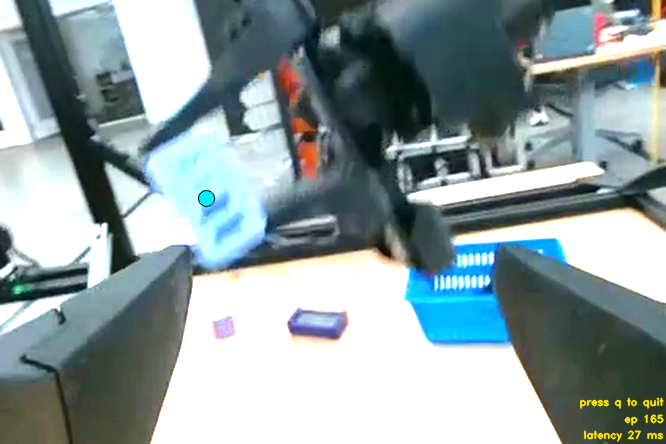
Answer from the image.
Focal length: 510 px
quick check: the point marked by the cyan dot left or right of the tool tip Left.
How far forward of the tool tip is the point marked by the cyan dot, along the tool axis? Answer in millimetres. Around 81 millimeters.
